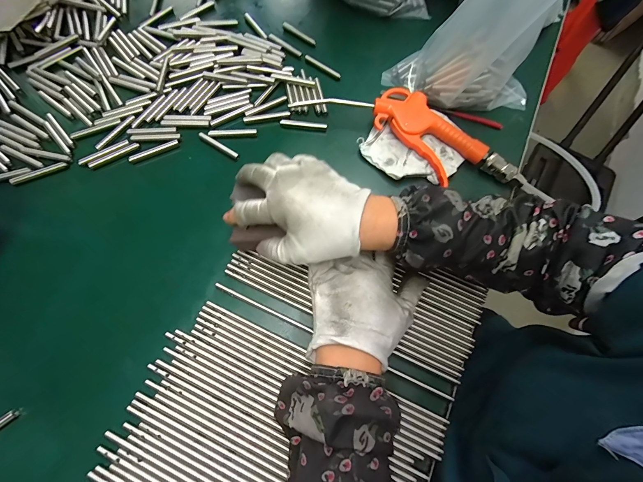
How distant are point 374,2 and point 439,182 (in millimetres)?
286

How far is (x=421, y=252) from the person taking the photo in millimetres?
246

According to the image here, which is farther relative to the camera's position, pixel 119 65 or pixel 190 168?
pixel 119 65

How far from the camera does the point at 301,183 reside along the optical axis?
0.251 meters

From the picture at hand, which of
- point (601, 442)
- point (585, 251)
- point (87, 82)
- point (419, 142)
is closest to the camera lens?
point (601, 442)

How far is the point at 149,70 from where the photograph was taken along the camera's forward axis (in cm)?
39.0

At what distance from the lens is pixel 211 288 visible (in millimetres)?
303

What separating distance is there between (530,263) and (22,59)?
0.649 m

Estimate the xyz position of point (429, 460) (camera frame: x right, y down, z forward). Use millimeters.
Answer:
(94, 191, 258)

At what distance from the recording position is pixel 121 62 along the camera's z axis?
39.5cm

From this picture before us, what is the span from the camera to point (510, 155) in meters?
0.427

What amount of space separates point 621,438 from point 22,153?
56.7 centimetres

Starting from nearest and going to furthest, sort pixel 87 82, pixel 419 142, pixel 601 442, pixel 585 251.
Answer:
pixel 601 442 < pixel 585 251 < pixel 419 142 < pixel 87 82

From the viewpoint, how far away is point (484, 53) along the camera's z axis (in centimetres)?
36.7

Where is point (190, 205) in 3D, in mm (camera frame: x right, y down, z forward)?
(-149, -41, 339)

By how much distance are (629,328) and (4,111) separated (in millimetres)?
651

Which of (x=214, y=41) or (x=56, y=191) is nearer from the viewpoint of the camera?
(x=56, y=191)

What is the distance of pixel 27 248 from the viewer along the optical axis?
32.5cm

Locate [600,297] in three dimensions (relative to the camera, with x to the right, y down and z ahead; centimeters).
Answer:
(19.7, 4.0, 20.9)

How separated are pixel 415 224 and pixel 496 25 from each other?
0.271 metres

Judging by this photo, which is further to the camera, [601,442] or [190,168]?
[190,168]

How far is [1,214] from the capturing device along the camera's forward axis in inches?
12.97

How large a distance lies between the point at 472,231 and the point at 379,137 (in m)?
0.173
